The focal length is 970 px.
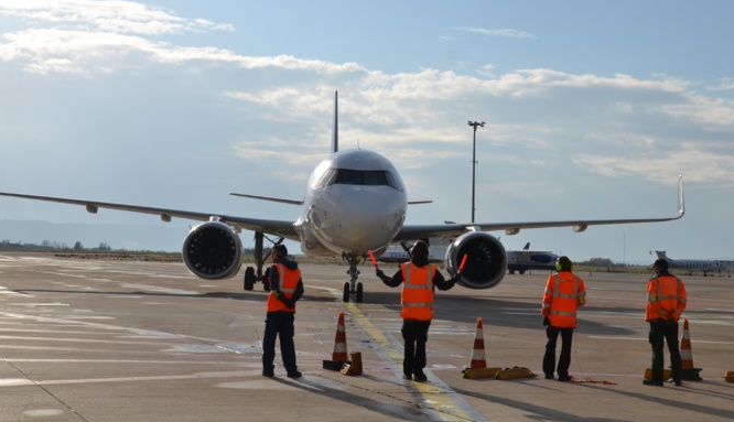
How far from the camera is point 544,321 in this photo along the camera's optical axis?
1238cm

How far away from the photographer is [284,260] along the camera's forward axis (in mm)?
12311

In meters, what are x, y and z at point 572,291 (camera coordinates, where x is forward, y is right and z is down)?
(12.52, 2.65, 1.04)

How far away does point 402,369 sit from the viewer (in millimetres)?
12299

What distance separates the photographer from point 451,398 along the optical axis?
10.0 metres

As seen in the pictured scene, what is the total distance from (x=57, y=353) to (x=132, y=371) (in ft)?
6.69

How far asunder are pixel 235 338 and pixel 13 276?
86.3 feet

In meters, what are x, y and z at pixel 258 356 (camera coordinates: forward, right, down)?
(13.28, -1.48, 1.98)

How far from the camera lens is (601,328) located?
65.4 feet

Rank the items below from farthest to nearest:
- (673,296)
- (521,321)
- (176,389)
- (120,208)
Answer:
(120,208) → (521,321) → (673,296) → (176,389)

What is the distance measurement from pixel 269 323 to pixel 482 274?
16.4m

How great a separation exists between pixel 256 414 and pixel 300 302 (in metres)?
16.8

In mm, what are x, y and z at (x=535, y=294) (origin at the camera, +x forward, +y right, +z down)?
(37252, 6445, 3213)

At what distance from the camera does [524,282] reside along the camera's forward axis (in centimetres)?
5562

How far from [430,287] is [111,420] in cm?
487

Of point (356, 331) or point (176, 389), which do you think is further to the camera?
point (356, 331)

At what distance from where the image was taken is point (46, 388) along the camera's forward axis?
386 inches

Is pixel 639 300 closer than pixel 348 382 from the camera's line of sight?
No

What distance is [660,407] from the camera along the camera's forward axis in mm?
9764

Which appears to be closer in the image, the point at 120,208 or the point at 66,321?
the point at 66,321

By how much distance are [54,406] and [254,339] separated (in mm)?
6786

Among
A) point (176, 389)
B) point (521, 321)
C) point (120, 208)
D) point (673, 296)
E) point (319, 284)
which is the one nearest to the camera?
point (176, 389)

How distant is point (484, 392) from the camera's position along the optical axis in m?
10.4
